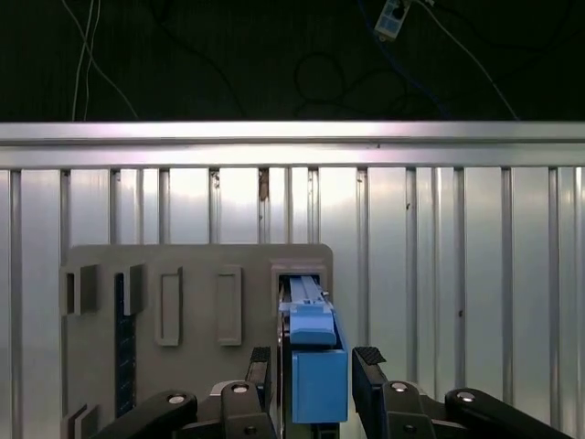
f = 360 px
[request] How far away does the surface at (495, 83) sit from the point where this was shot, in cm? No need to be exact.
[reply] Around 113 cm.
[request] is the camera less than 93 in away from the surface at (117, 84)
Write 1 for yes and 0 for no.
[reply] 1
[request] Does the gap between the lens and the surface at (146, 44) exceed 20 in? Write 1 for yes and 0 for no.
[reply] 1
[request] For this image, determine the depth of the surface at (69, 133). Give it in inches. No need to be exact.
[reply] Close to 11 in.
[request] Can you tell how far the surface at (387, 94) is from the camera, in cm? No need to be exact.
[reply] About 112 cm.
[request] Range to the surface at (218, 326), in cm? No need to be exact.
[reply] About 28 cm from the camera.
